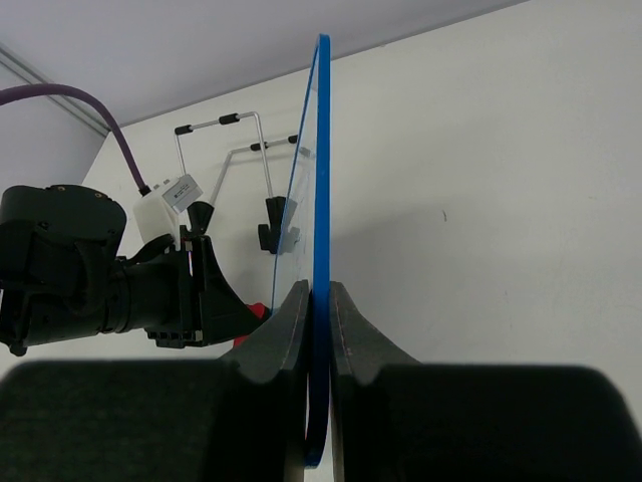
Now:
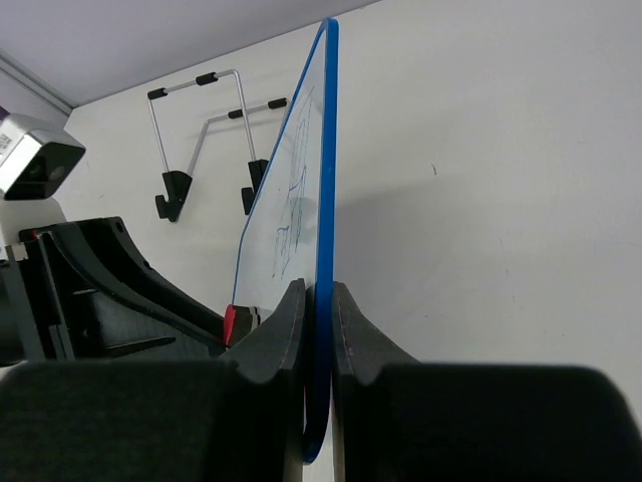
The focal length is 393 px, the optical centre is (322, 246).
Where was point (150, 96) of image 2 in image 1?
[177, 132]
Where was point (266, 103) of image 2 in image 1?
[286, 138]
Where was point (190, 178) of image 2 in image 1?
[212, 208]
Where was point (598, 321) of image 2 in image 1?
hidden
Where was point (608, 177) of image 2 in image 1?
[619, 233]
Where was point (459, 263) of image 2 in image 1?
[467, 313]
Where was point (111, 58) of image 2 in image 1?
[143, 89]
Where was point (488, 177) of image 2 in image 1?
[498, 225]
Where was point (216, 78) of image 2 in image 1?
[237, 119]
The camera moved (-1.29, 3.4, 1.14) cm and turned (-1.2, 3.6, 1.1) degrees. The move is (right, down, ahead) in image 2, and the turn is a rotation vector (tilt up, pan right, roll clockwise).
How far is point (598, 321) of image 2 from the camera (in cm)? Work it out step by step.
In image 1: hidden, so can't triangulate
Depth ≈ 27.3 cm
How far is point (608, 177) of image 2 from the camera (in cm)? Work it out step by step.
In image 1: (619, 233)
Lens distortion: small
Corrected for the turn = (619, 233) rotated by (1.2, -3.6, -1.1) degrees = (582, 220)
Disparity in y = 220 - 177 = 43 px
Pixels from centre = 220 - 246 = -26 px
Depth = (focal length · move down - pixels from centre · move ahead) / disparity = (393 · 3.4 - (-26) · 1.14) / 43 = (1336.2 - (-29.64)) / 43 = 1365.84 / 43 = 31.8 cm
